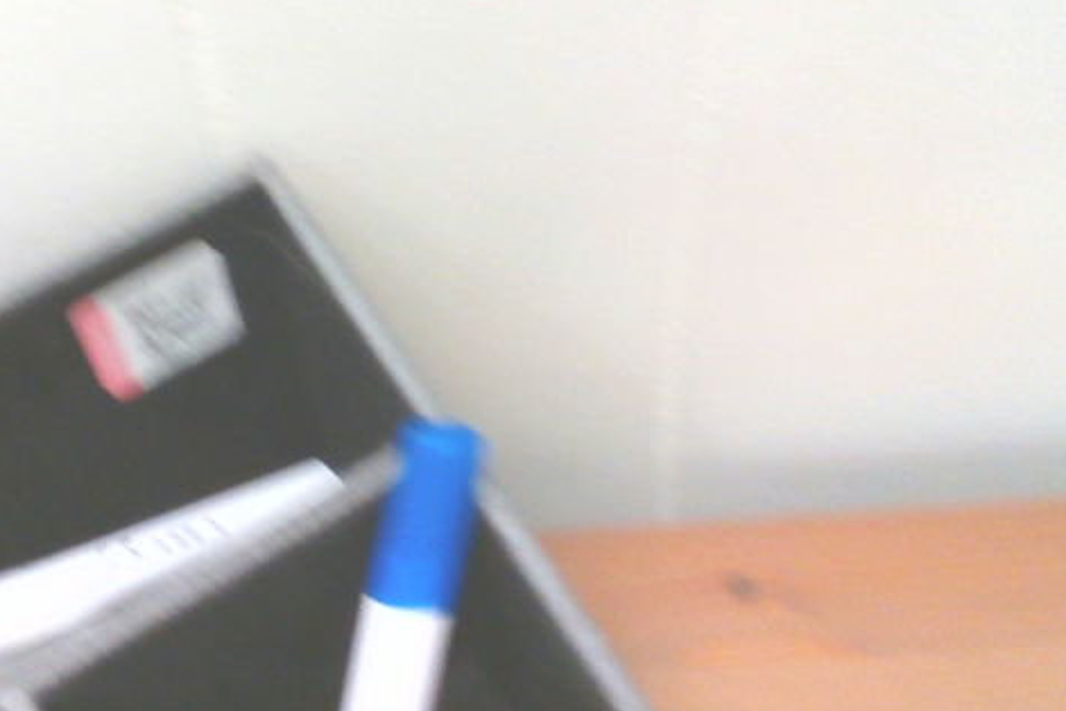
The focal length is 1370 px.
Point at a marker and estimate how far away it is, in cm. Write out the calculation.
Pixel: (428, 517)
Endpoints: (359, 619), (448, 638)
Apparent size = √((448 − 359)² + (638 − 619)²) = 91 px
Real size ≈ 1.8 cm
Distance = focal length × real size ÷ apparent size = 1370 × 1.8 ÷ 91 = 27.1 cm
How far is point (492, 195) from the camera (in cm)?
31.8
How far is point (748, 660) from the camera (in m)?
0.334
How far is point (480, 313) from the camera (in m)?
0.347
